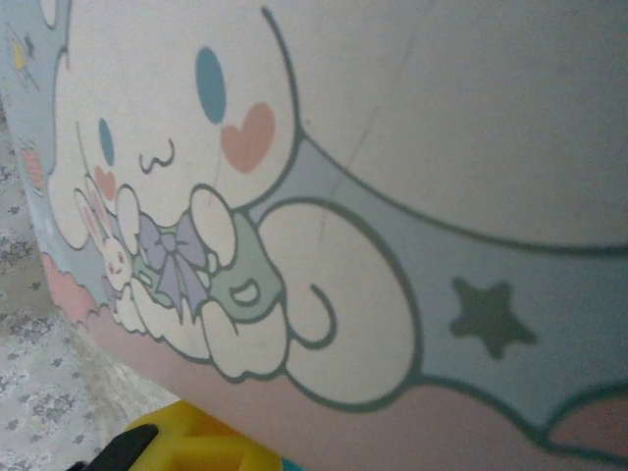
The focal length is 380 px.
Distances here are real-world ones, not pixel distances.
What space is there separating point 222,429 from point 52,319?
0.63 metres

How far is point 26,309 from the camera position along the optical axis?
1.777 feet

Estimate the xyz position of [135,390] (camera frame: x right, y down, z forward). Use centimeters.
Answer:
(-16.3, 14.0, 34.5)

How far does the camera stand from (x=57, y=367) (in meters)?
0.55

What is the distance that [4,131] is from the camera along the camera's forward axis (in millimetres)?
568

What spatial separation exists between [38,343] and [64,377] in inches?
2.39

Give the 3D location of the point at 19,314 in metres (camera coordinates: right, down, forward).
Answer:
(-0.418, 0.111, 0.536)

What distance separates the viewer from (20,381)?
521 millimetres

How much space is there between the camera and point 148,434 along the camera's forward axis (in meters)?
0.06

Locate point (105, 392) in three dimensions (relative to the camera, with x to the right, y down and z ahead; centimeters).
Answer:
(-23.7, 17.6, 42.9)

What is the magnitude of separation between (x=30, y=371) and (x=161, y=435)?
2.039 ft

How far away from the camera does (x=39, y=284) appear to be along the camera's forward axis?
0.56 m

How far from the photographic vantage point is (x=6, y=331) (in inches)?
20.59

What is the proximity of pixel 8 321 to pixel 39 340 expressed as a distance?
0.154 feet

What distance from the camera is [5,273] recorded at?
21.07 inches

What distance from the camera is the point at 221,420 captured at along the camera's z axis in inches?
2.50
